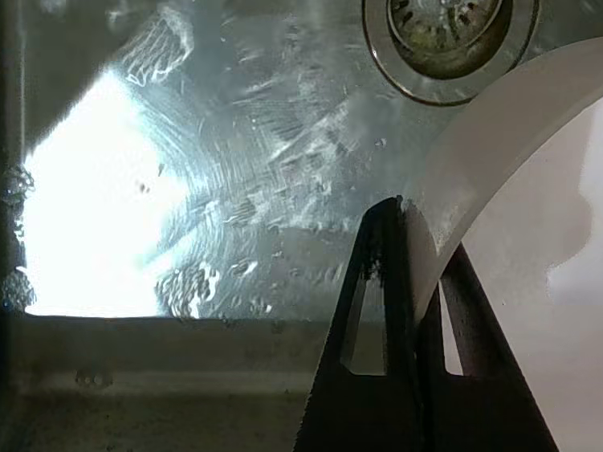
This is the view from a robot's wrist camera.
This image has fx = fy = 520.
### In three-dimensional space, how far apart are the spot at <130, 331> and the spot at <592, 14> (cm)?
37

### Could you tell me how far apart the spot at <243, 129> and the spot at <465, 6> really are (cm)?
16

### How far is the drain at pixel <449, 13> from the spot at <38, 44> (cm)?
24

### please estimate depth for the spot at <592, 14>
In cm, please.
34

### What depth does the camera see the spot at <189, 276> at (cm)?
34

